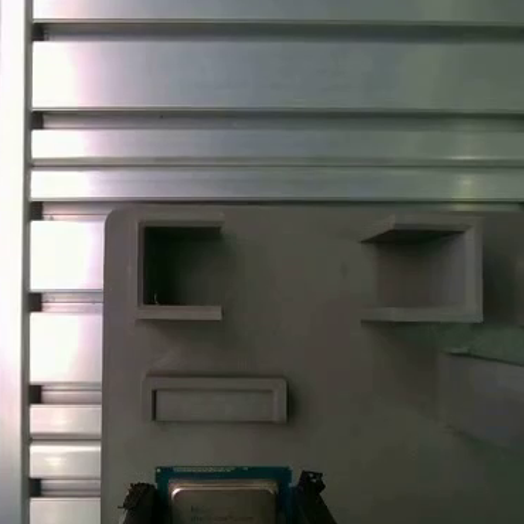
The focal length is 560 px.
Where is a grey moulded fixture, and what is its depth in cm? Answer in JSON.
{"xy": [425, 261], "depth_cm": 23.3}
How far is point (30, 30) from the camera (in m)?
0.25
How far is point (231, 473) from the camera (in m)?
0.15
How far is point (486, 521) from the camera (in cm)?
23.6
